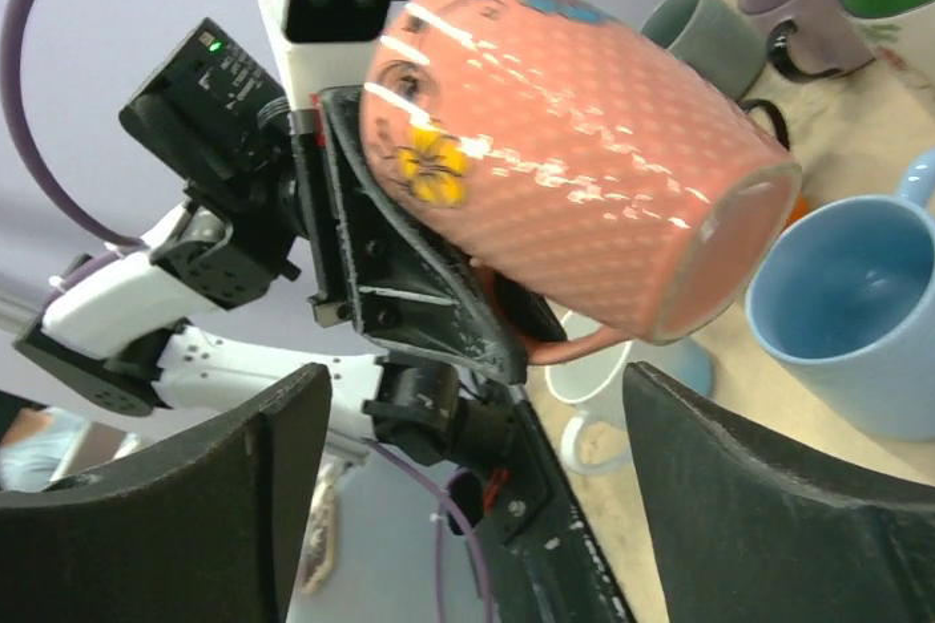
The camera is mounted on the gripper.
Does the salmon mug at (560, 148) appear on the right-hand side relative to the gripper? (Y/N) Y.
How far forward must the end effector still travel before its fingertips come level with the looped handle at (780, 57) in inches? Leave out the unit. 12.0
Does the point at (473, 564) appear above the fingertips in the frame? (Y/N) N.
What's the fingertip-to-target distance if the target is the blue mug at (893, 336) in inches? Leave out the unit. 7.5
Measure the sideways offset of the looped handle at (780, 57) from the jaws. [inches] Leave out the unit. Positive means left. -8.2
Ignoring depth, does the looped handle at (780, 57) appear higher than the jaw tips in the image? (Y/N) Y.
